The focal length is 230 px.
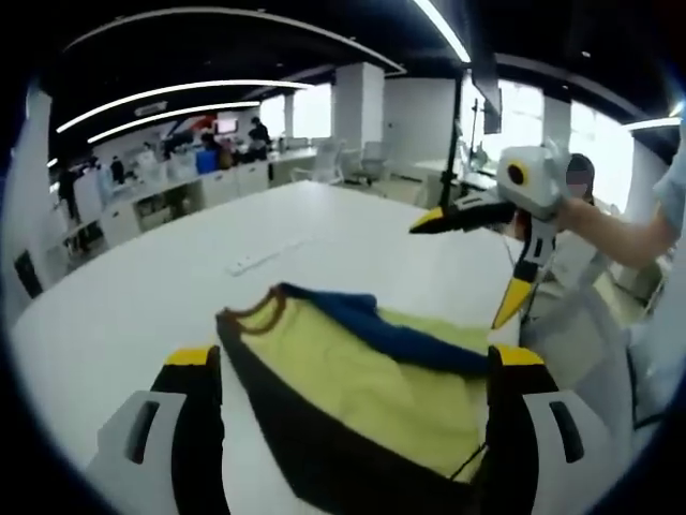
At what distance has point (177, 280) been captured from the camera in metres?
0.43

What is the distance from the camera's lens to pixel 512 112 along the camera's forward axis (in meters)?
2.78

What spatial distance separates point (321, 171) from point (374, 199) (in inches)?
62.39

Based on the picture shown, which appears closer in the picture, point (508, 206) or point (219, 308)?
point (508, 206)

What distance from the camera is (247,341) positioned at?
302 millimetres

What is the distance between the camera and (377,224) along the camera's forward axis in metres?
0.74

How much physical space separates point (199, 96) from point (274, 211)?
6.78 meters

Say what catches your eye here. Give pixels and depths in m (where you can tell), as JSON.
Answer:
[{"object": "folded garment", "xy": [364, 376], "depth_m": 0.274}, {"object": "white table", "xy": [129, 290]}]

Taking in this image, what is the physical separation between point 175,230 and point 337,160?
2136 mm

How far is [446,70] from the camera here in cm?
325.4

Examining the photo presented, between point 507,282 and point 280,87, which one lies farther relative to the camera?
point 280,87

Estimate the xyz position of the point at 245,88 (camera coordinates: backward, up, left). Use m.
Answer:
(-4.954, 4.868, 3.163)

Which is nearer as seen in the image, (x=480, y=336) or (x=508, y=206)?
(x=508, y=206)

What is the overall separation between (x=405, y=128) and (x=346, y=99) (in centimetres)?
149.6

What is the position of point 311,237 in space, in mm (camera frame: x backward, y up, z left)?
(-645, 40, 116)

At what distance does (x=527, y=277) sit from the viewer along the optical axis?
153 mm

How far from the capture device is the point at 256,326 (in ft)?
1.13

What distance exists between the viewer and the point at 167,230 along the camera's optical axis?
0.69m
